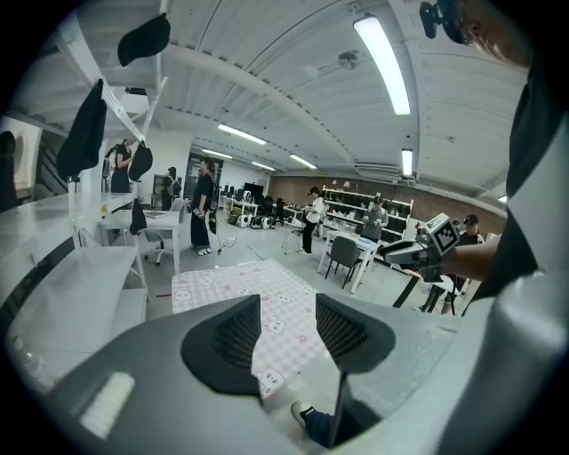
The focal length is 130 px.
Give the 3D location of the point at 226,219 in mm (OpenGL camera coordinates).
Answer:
(-1995, 291, -4326)

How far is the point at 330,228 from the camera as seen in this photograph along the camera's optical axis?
448.7 centimetres

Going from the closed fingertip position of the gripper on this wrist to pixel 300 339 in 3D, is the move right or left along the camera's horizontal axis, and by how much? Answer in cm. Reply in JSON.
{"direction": "right", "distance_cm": 5.3}

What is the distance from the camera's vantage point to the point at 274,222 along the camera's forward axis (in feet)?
15.029

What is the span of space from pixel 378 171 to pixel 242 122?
12.386ft

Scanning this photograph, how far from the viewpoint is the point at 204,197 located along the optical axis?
1.749 metres

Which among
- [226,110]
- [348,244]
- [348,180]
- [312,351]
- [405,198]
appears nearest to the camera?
[312,351]

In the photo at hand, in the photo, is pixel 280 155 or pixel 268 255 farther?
pixel 280 155

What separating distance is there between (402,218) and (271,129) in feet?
12.981

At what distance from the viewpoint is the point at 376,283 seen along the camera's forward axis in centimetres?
220.3

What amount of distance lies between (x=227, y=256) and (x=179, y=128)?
3.933 meters

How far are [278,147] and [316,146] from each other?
1239 mm

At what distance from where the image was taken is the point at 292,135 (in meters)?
2.935

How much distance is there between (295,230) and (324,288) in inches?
113.03

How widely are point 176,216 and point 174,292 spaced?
116.1 cm

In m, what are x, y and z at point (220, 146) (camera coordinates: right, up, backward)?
(-2.302, 2.917, -4.042)

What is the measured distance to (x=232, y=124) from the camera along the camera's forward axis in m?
2.740

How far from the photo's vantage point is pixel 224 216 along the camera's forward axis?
475.0 cm

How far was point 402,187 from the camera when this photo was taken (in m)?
2.952

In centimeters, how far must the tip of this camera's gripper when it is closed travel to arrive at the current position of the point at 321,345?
52.2

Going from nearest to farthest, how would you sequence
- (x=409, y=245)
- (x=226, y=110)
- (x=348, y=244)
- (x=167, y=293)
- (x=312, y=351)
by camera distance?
1. (x=409, y=245)
2. (x=312, y=351)
3. (x=167, y=293)
4. (x=348, y=244)
5. (x=226, y=110)

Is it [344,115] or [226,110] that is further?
[226,110]

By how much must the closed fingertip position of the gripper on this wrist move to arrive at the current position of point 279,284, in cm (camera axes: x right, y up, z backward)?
(-4.2, -28.2, -65.4)

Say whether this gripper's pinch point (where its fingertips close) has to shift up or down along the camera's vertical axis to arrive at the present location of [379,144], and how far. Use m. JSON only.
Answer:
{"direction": "up", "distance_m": 1.823}

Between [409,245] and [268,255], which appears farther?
[268,255]

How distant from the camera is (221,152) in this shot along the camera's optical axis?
4.156 metres

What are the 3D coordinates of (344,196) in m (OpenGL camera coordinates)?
(1.919, 1.030, -4.091)
